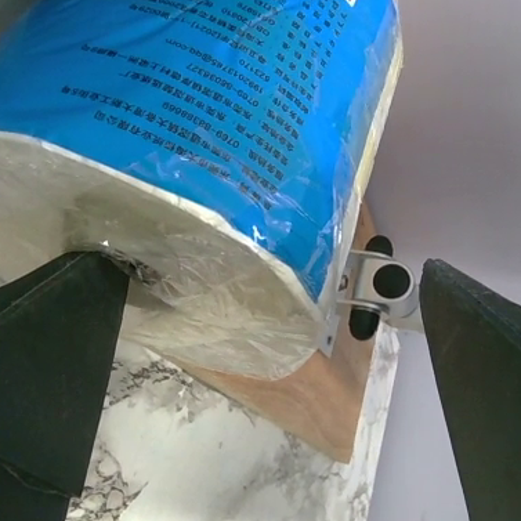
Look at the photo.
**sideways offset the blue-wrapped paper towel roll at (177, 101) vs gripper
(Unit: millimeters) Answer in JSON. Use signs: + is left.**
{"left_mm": 15}

